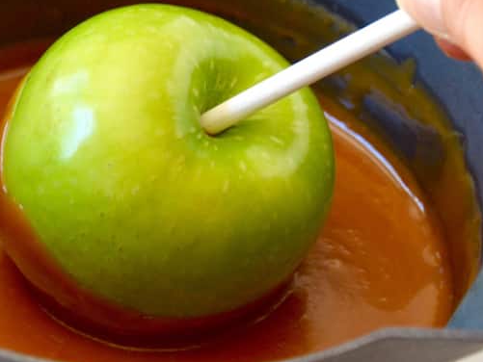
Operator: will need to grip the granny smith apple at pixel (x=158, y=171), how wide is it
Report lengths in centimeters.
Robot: 7.9
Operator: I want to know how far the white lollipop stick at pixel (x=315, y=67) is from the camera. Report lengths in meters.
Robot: 0.454
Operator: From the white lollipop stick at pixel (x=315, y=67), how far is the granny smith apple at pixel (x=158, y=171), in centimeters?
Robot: 4.4
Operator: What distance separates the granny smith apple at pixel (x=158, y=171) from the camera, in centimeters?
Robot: 45.9
